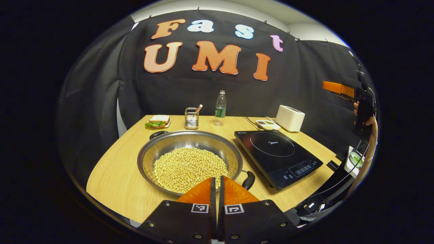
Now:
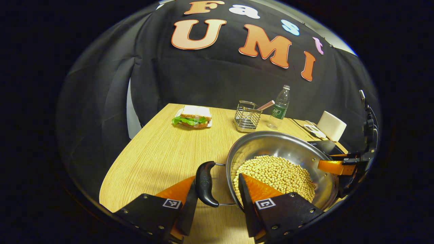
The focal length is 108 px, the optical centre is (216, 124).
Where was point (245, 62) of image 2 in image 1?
[198, 76]
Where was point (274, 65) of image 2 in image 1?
[224, 74]
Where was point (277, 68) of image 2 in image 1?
[227, 75]
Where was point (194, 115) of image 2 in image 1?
[157, 120]
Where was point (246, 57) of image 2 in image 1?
[198, 72]
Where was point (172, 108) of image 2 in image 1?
[147, 118]
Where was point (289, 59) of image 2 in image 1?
[238, 65]
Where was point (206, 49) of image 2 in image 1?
[168, 71]
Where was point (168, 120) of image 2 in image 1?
[143, 125]
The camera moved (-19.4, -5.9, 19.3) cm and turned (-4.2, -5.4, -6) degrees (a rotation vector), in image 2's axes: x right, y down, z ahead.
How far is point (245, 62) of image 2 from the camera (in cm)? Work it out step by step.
Match in image 1: (198, 76)
Lens distortion: too large to triangulate
Estimated depth ≈ 53.0 cm
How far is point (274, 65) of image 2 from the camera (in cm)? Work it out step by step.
Match in image 1: (224, 74)
Lens distortion: too large to triangulate
Estimated depth ≈ 53.2 cm
